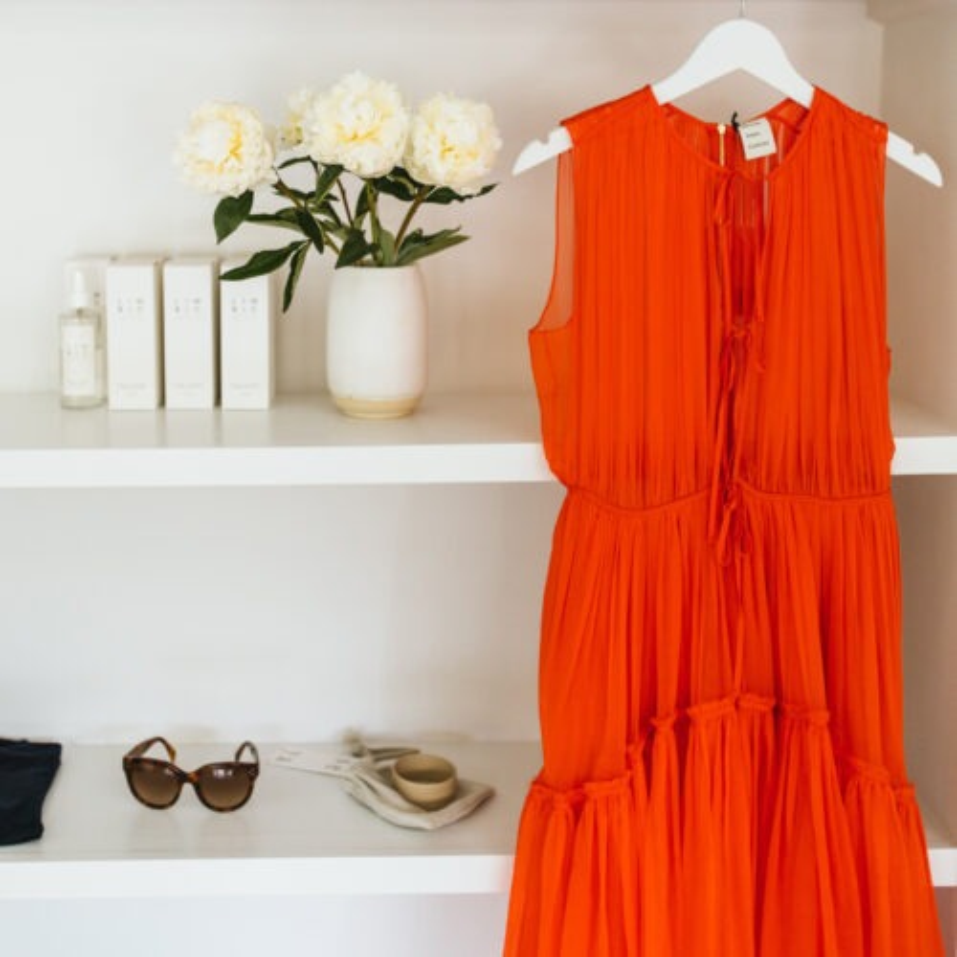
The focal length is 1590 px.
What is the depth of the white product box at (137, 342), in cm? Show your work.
Edges: (132, 258), (135, 410)
Physical size ≈ 16.4 cm
Apparent size = √((135 - 132)² + (410 - 258)²) = 152 px
Depth = focal length × physical size / apparent size = 1590 × 16.4 / 152 = 171.6 cm
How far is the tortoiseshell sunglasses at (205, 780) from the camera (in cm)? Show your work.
Edges: (122, 766), (259, 772)
Physical size ≈ 15.1 cm
Apparent size = √((259 - 122)² + (772 - 766)²) = 137 px
Depth = focal length × physical size / apparent size = 1590 × 15.1 / 137 = 175.2 cm
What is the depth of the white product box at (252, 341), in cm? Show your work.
Edges: (248, 279), (248, 410)
Physical size ≈ 14.3 cm
Apparent size = 410 - 279 = 131 px
Depth = focal length × physical size / apparent size = 1590 × 14.3 / 131 = 173.6 cm
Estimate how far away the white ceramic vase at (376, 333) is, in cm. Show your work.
Edges: (376, 267), (376, 418)
Physical size ≈ 15.9 cm
Apparent size = 418 - 267 = 151 px
Depth = focal length × physical size / apparent size = 1590 × 15.9 / 151 = 167.4 cm
